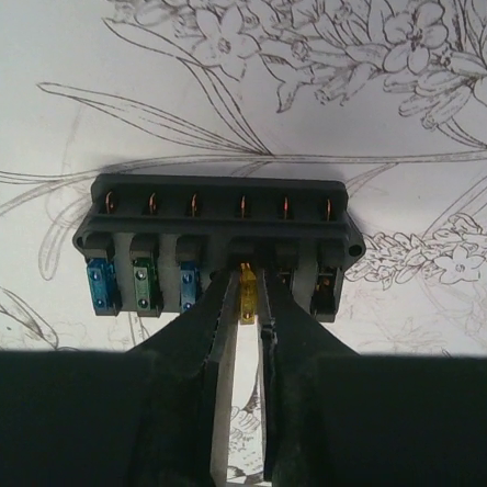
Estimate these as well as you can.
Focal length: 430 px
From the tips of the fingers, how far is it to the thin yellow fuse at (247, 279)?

about 0.5 centimeters

